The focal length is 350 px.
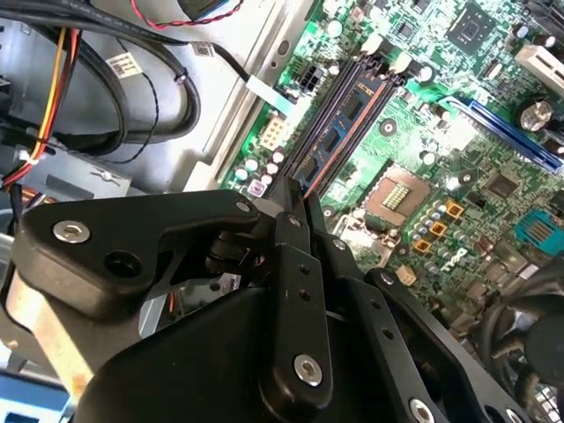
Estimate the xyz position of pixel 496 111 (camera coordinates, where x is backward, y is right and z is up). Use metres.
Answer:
(-0.233, 0.146, 0.067)

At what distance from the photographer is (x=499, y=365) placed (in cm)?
23.6

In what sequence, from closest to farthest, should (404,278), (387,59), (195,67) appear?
(387,59), (195,67), (404,278)

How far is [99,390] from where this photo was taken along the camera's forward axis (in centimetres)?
5.1

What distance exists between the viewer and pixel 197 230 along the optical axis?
0.093 meters

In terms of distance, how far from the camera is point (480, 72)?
0.220 metres

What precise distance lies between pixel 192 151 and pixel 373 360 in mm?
211

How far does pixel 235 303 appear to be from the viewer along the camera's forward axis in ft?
0.259

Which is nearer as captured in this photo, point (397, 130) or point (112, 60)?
point (112, 60)

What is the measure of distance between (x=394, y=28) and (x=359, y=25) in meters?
0.022

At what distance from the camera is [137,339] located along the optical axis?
0.066 meters

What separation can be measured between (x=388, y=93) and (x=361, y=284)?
15.8 cm

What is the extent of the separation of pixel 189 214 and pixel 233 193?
2.6 centimetres

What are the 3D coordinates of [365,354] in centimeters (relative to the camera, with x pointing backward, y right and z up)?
(-7.6, 1.8, -3.1)

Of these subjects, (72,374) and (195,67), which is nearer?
(72,374)

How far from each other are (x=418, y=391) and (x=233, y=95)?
209 mm

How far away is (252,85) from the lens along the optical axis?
205 millimetres

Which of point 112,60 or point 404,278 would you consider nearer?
point 112,60

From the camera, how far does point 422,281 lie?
303 millimetres

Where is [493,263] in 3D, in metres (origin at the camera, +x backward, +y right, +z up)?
(-0.295, 0.181, -0.045)

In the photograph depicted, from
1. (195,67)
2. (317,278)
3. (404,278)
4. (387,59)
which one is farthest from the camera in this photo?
(404,278)

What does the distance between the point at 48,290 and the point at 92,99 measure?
7.89 inches

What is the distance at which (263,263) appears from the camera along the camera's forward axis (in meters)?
0.104
